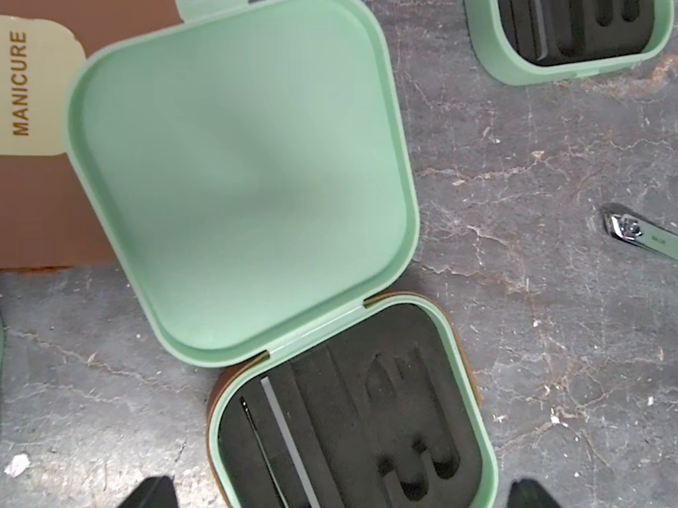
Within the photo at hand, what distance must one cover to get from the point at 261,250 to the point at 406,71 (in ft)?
0.349

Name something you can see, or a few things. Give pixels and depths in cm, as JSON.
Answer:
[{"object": "cream label", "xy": [12, 85], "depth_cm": 14.2}]

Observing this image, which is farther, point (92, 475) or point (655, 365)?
point (655, 365)

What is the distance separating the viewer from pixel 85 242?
0.490 feet

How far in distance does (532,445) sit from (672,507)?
10.4 centimetres

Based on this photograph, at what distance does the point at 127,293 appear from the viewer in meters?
0.179

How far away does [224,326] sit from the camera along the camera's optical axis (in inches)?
6.47

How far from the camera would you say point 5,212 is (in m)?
0.143

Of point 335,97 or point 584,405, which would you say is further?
point 584,405

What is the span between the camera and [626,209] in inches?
9.82

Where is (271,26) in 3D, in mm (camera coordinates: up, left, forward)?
(66, 21, 144)

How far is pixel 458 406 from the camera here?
0.690 feet

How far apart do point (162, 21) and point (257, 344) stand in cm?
10.9

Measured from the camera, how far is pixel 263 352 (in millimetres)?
177

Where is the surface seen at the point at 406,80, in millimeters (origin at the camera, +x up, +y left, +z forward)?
(74, -31, 210)

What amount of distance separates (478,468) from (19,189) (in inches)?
8.21

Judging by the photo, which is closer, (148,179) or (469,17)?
(148,179)

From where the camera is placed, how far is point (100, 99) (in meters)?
0.132
